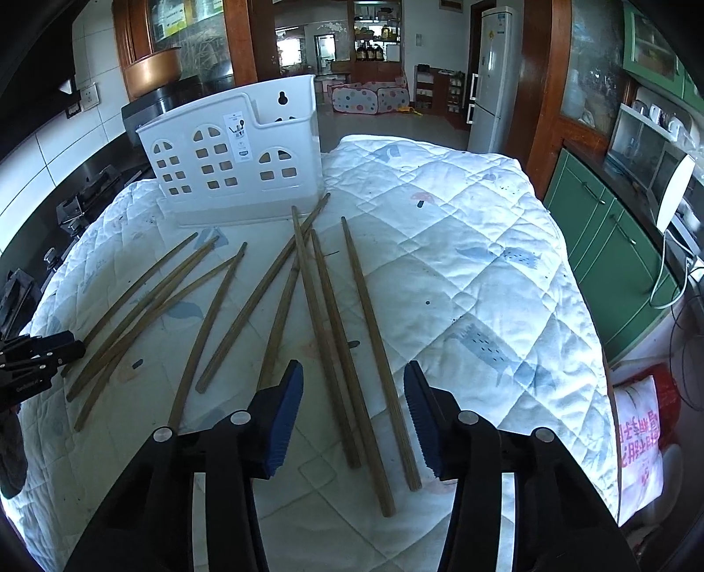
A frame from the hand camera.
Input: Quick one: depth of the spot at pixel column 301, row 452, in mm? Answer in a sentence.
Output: Measured from the camera, the spot at pixel column 301, row 452 is 138 mm away.
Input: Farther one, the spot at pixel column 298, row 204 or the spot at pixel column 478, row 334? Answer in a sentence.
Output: Of the spot at pixel column 298, row 204 and the spot at pixel column 478, row 334, the one with the larger depth is the spot at pixel column 298, row 204.
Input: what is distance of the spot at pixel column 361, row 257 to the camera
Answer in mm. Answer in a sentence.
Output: The camera depth at the spot at pixel column 361, row 257 is 233 mm.
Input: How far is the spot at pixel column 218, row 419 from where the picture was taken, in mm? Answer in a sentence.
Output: The camera depth at the spot at pixel column 218, row 419 is 150 mm.
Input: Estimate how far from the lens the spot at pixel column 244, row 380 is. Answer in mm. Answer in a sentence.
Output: The z-distance from the camera to the spot at pixel column 244, row 380 is 167 mm.
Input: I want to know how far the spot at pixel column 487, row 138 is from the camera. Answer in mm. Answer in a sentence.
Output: The z-distance from the camera to the spot at pixel column 487, row 138 is 1467 mm.
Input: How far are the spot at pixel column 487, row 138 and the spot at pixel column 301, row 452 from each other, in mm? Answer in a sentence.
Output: The distance separating the spot at pixel column 487, row 138 and the spot at pixel column 301, row 452 is roughly 2047 mm.
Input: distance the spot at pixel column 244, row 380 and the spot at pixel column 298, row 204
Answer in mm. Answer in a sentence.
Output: Measured point to point, the spot at pixel column 244, row 380 and the spot at pixel column 298, row 204 are 183 mm apart.
